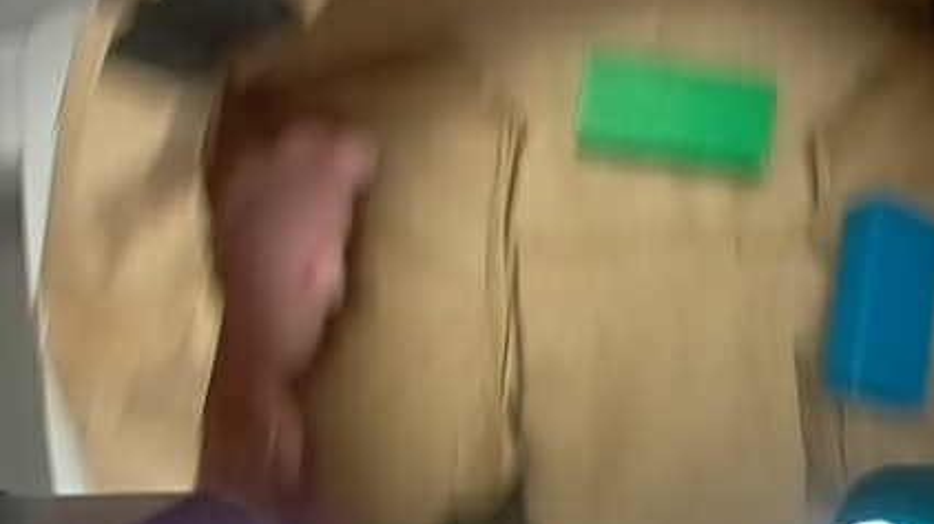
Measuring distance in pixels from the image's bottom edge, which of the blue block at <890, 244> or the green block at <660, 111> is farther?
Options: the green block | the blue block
the green block

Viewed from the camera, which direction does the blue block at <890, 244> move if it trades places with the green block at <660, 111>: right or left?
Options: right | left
left

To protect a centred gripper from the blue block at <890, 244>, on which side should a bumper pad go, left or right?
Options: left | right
right

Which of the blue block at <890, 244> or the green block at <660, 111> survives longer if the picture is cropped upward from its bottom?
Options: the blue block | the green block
the green block

